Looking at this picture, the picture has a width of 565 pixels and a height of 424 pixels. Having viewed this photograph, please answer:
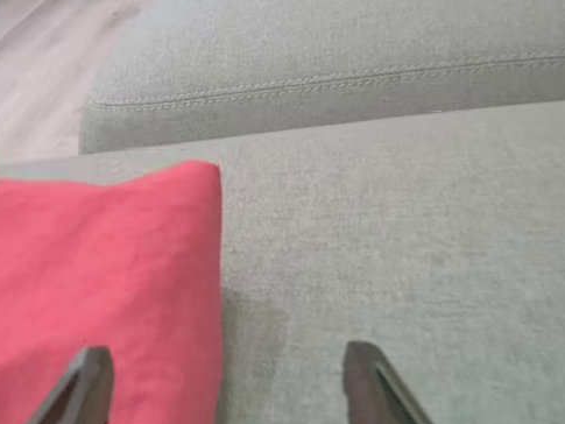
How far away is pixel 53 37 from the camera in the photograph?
1.855m

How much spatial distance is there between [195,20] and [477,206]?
1.281 ft

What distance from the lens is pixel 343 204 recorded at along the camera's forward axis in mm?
246

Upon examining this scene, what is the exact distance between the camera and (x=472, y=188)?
0.245 m

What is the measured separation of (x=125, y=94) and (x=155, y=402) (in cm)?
41.6

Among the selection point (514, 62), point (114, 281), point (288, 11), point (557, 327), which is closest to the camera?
point (114, 281)

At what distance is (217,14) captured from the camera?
0.548 metres

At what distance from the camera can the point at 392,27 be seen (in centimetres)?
47.7

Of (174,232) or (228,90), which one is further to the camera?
(228,90)

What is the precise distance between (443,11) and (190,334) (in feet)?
1.305

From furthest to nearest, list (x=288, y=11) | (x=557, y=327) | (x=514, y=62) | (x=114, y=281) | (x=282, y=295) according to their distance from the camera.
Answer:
(x=288, y=11)
(x=514, y=62)
(x=282, y=295)
(x=557, y=327)
(x=114, y=281)

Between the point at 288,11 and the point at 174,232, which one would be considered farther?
the point at 288,11

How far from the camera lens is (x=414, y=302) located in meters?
0.190

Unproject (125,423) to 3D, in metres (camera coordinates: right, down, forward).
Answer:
(-0.038, 0.050, 0.129)

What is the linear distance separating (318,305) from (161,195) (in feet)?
0.214

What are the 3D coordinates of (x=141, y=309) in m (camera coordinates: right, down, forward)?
(-0.037, 0.025, 0.146)

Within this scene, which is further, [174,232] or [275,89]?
[275,89]

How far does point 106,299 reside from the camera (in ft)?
0.485

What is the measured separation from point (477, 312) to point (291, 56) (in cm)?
33.8

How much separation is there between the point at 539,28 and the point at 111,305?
1.313 feet

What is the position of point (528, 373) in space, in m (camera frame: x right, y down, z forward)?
(0.069, 0.045, 0.163)

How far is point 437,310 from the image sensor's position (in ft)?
0.612

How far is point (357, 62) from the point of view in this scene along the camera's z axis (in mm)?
466
